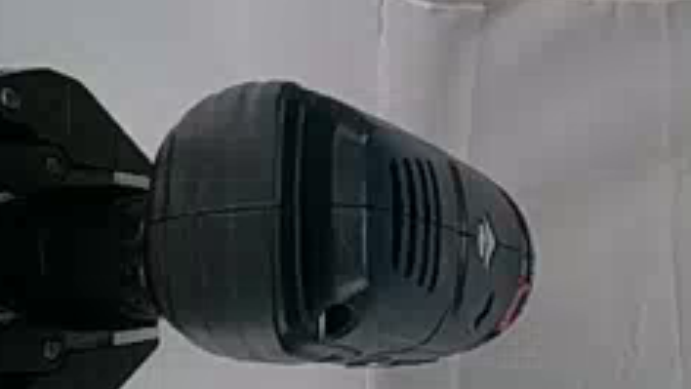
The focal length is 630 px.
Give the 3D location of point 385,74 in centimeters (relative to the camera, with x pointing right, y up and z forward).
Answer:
(6.0, 17.3, 94.1)

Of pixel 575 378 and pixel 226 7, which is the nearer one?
pixel 226 7

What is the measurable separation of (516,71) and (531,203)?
0.206m

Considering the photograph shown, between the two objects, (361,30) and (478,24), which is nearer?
(361,30)

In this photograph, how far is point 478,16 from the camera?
98.1cm

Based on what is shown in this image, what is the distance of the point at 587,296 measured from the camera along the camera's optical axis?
80.7cm

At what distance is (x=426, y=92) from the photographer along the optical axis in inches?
37.64

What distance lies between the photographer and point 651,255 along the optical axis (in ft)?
2.644

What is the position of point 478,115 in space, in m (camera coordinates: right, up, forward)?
(0.197, 0.115, 0.926)

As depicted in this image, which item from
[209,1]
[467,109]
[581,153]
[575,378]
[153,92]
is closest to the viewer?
[153,92]

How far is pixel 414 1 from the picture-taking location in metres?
1.000

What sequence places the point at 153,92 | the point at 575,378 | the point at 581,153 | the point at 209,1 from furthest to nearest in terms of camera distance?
the point at 581,153 → the point at 575,378 → the point at 209,1 → the point at 153,92

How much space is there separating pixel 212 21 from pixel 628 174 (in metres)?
0.647

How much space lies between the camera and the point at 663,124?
2.827 ft

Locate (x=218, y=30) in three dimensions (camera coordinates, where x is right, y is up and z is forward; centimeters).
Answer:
(-7.9, 10.3, 42.4)

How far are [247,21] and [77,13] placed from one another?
7.70 inches

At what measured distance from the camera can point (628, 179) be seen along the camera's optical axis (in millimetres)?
847

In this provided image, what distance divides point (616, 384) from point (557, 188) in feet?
0.909

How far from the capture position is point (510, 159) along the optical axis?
0.894m

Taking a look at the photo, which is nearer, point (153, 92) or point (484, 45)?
point (153, 92)

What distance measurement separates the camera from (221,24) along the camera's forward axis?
42.8 cm

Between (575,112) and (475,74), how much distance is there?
0.158m

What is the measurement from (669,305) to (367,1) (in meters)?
0.572
